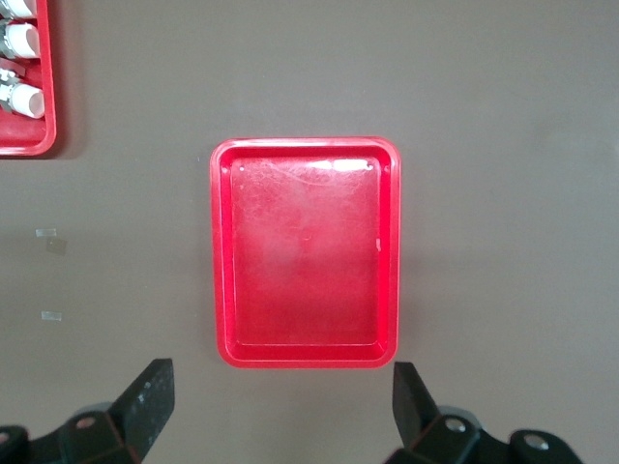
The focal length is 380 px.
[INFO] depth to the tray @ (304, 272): 56 centimetres.
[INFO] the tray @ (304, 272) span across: 27 centimetres.
